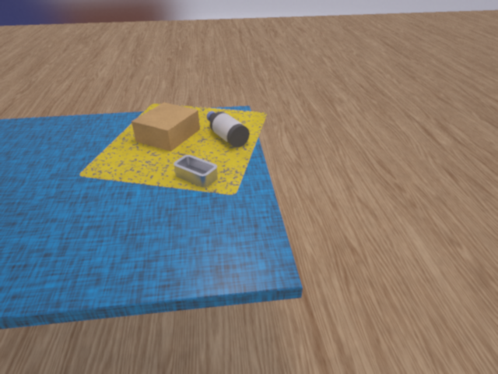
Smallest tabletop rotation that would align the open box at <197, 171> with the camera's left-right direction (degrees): 33
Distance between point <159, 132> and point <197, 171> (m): 0.161
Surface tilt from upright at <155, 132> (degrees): 0
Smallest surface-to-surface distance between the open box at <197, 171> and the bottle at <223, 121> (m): 0.110
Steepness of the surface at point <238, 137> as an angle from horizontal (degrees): 90
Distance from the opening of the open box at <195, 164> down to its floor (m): 0.024
